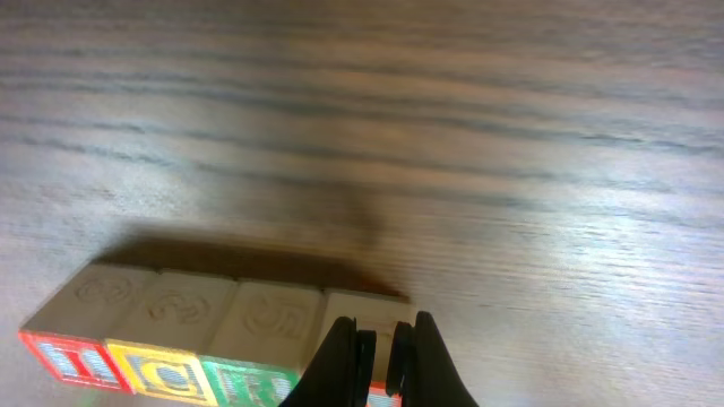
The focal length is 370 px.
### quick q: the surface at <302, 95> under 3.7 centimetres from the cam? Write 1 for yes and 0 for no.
0

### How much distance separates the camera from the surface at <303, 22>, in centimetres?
It's 7.7 centimetres away.

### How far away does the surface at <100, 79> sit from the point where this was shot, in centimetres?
Depth: 9.1 centimetres.

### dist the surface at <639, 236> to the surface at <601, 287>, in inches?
Roughly 0.8 inches.

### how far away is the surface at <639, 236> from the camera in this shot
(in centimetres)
Estimated at 9.5 centimetres.

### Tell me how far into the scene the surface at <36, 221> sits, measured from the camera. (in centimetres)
Somewhere near 12.6 centimetres.

